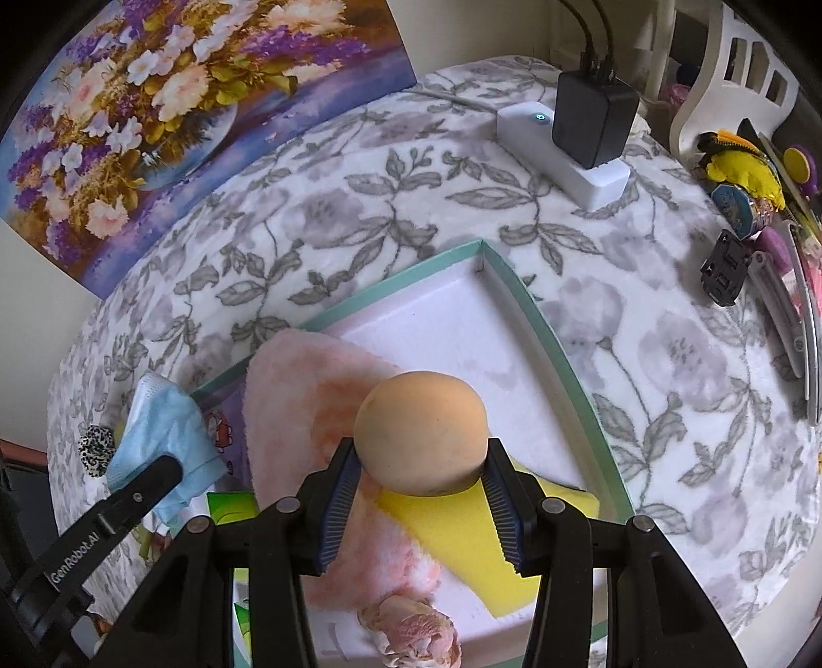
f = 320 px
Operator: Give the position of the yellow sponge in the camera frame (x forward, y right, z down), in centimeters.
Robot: (12.6, 2.1, 8.1)
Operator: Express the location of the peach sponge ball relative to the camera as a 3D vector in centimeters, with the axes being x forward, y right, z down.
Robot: (10.0, 0.2, 2.2)
